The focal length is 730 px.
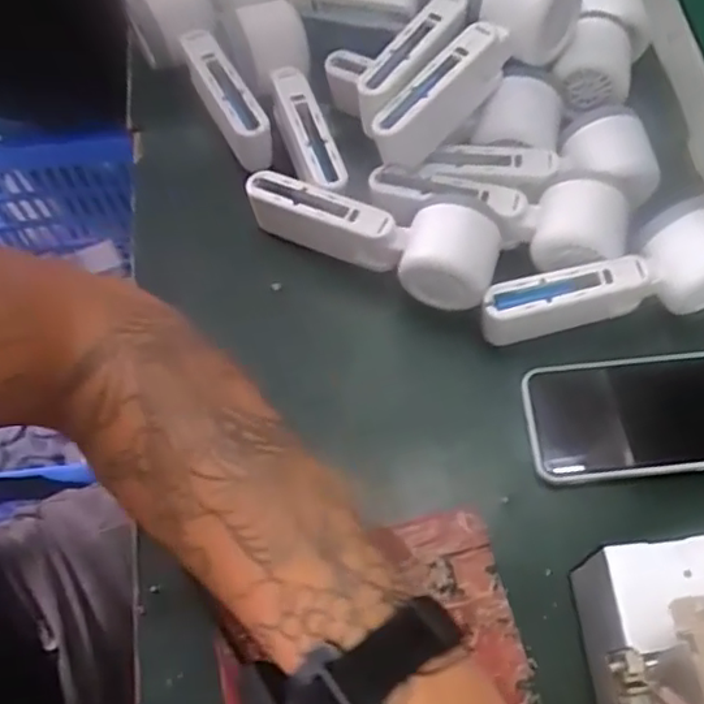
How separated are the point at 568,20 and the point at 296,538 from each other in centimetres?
36.5

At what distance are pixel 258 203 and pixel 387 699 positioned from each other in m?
0.320

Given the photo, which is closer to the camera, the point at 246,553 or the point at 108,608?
the point at 246,553

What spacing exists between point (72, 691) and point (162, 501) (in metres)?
0.257

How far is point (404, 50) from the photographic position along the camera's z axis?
453 millimetres

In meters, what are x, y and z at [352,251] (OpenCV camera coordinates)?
(0.001, -0.063, 0.471)

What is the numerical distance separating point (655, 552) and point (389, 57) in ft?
1.059

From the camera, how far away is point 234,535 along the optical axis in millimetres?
281

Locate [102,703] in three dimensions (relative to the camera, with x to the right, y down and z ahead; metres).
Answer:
(-0.162, 0.230, 0.477)

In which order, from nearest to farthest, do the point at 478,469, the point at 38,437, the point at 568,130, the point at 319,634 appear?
the point at 319,634 < the point at 478,469 < the point at 568,130 < the point at 38,437

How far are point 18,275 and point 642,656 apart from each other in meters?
0.310

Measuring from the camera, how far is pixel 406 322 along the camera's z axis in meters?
0.475

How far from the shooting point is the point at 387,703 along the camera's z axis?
0.242 m

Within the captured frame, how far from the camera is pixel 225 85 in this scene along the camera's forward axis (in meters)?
0.490

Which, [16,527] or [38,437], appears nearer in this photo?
[16,527]

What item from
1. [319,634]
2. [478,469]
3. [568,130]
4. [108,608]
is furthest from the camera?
[108,608]

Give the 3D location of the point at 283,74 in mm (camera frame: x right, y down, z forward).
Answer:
(-45, -184, 501)

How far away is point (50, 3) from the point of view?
680 millimetres

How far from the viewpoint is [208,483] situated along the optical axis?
289 mm

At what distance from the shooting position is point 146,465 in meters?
0.297

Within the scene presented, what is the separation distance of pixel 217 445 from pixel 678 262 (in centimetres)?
29.8

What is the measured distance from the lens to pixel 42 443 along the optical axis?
0.990 m
